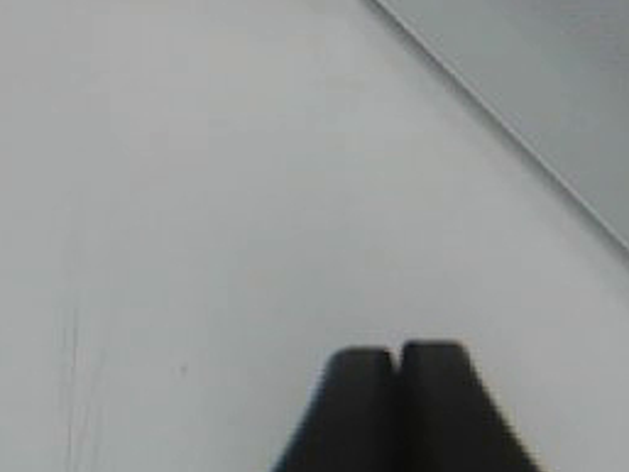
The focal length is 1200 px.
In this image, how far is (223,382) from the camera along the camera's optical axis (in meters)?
0.360

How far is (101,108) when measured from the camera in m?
0.402

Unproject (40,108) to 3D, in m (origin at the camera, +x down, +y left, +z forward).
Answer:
(-0.042, 0.089, 0.401)

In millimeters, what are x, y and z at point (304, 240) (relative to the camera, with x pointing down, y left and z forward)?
(1, 3, 381)

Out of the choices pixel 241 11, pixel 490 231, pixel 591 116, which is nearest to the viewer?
pixel 591 116

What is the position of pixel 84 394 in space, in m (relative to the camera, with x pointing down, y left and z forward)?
(0.045, 0.065, 0.357)

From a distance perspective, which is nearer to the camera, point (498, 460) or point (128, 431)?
point (498, 460)

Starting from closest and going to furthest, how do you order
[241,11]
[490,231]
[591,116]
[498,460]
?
[498,460]
[591,116]
[490,231]
[241,11]

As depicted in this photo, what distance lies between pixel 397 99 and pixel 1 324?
5.71 inches

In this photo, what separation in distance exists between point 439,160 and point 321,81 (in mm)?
49

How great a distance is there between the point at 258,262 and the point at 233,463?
0.205 feet

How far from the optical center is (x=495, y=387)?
361 millimetres

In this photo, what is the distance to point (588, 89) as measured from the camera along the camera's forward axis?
1.123 ft

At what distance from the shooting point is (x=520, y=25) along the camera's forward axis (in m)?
0.354

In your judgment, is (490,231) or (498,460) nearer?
(498,460)

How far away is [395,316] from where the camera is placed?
14.58 inches

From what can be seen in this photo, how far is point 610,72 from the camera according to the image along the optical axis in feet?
1.078

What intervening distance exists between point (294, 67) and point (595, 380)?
145 millimetres

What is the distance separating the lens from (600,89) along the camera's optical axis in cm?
33.8

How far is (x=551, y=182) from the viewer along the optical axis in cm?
39.6

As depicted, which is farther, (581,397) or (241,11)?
(241,11)

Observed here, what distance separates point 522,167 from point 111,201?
0.134 m
